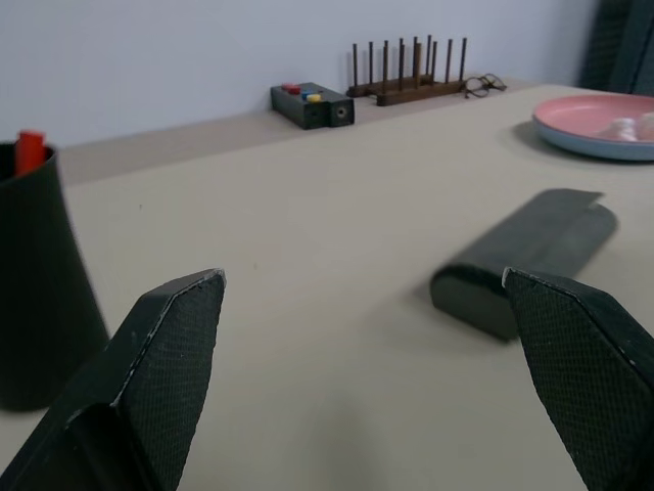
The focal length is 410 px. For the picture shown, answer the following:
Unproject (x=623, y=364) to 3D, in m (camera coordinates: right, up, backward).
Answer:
(0.046, -0.018, -0.061)

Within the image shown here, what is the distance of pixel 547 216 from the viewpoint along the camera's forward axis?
11.31 inches

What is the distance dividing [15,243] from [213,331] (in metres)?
0.13

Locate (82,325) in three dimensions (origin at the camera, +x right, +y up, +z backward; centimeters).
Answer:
(-12.9, -4.0, -20.5)

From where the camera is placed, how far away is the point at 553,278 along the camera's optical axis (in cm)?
8.6

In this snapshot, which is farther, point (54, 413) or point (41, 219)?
point (41, 219)

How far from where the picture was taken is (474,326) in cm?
24.0

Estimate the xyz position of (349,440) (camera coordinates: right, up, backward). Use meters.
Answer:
(0.009, -0.085, -0.178)

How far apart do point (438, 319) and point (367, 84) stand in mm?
693

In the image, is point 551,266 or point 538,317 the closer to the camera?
point 538,317

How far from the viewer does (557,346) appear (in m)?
0.08

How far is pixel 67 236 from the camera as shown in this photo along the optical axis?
18.8 cm

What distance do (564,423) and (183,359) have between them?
0.244 ft

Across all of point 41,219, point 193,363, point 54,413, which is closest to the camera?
point 54,413

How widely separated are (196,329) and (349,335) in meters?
0.17

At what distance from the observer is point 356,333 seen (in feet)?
0.79

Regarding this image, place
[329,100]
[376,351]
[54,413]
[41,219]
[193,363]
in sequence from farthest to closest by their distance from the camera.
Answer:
1. [329,100]
2. [376,351]
3. [41,219]
4. [193,363]
5. [54,413]

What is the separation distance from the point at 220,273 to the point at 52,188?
12.6cm

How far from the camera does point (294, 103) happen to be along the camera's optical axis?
2.126 feet

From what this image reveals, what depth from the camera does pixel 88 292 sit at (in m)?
0.21

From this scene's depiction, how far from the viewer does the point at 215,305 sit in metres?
0.09

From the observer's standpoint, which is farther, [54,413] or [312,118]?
[312,118]
